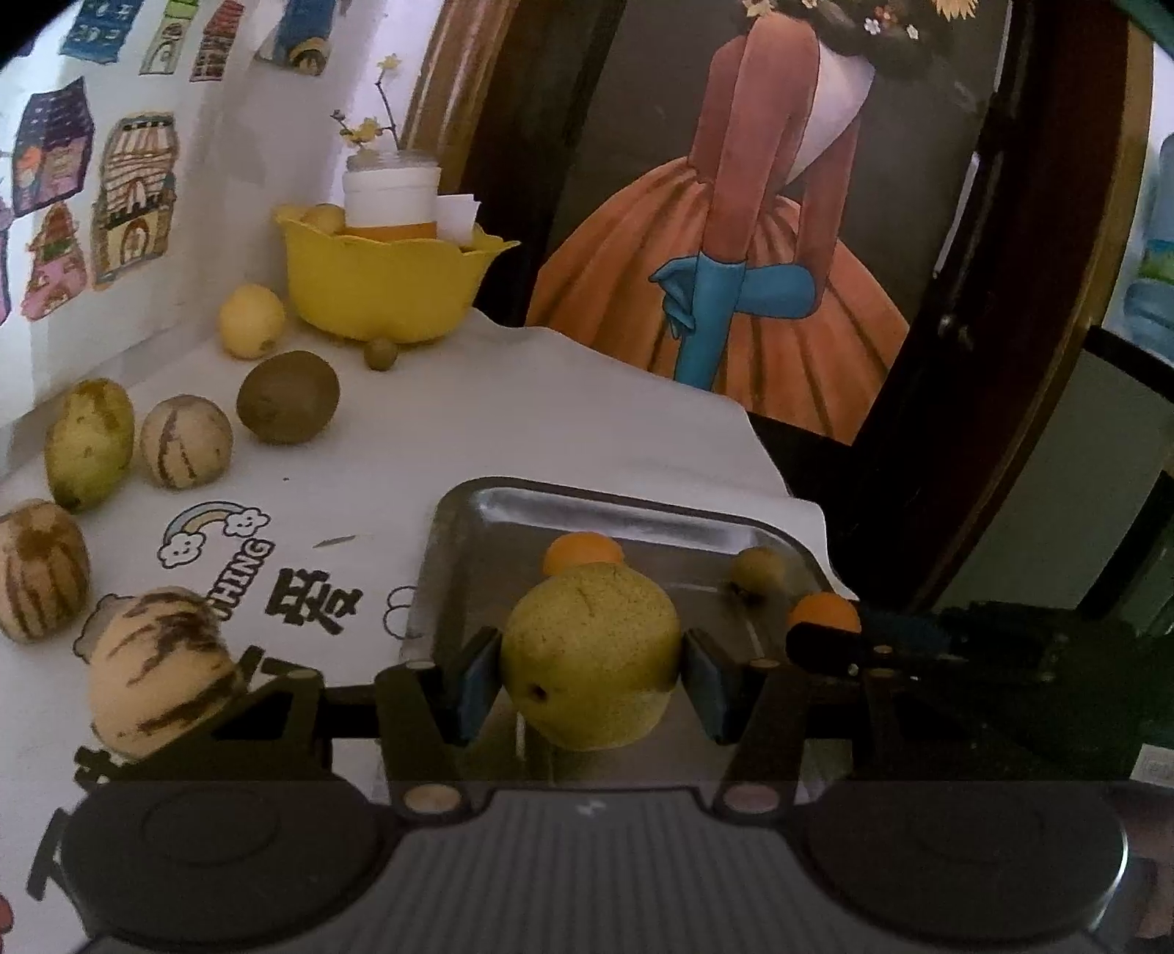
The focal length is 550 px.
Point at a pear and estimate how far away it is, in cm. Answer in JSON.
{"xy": [593, 641], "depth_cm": 13.1}
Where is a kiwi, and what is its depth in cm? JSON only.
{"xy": [287, 398], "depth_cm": 24.9}
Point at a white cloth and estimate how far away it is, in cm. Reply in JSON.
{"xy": [486, 402], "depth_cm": 38.4}
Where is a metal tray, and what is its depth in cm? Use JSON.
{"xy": [495, 528], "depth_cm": 26.4}
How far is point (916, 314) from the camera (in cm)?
74.9
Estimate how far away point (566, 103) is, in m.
0.59
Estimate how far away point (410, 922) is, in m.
0.04
